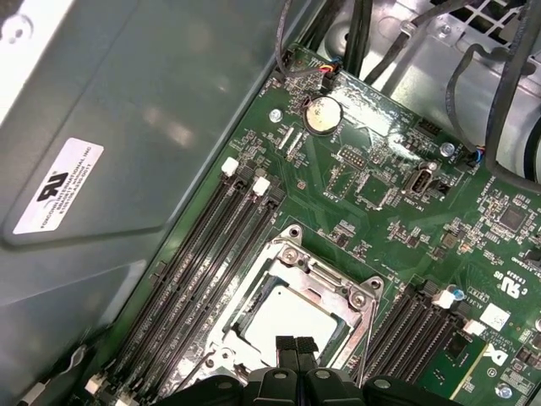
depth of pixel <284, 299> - 7.5in
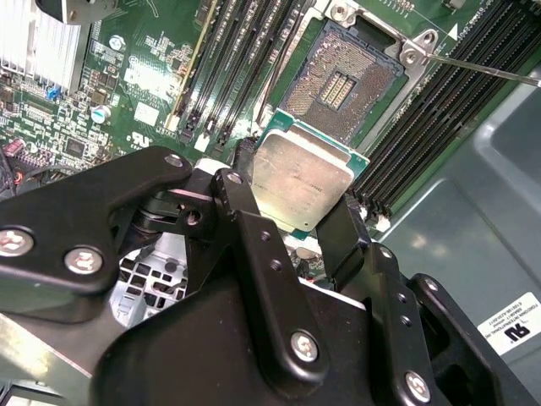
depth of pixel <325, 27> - 6.8in
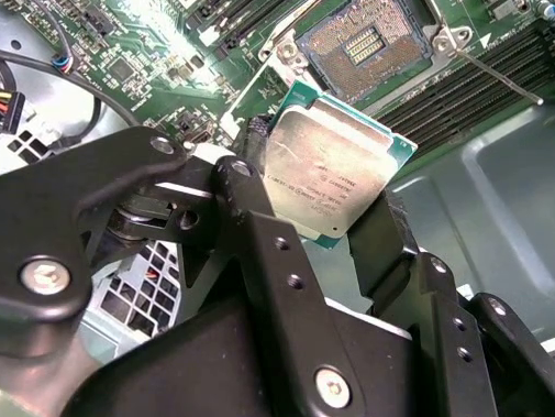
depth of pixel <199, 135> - 10.9in
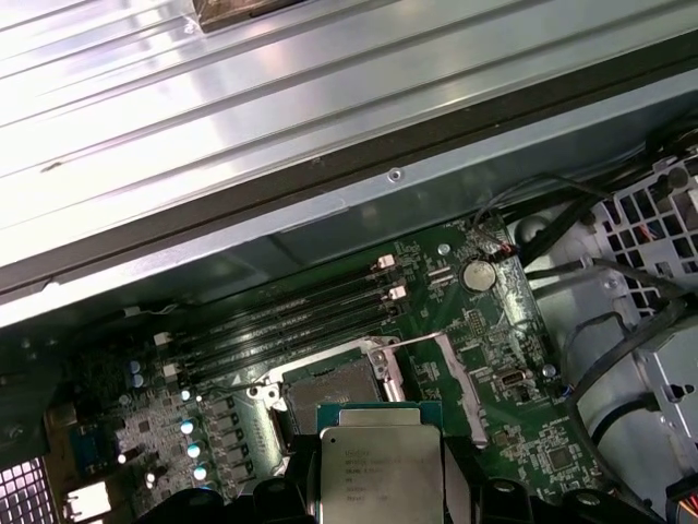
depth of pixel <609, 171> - 10.7in
